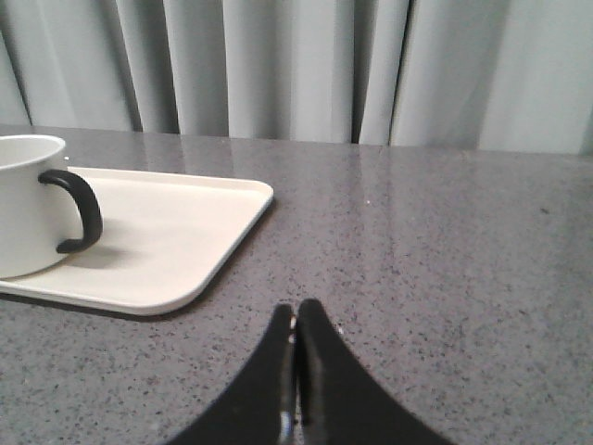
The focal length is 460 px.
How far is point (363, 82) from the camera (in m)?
0.618
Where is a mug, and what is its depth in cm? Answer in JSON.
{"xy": [40, 217], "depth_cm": 32.6}
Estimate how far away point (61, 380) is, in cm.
25.0
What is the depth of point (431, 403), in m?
0.230
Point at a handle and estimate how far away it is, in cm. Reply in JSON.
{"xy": [62, 178], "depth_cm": 31.7}
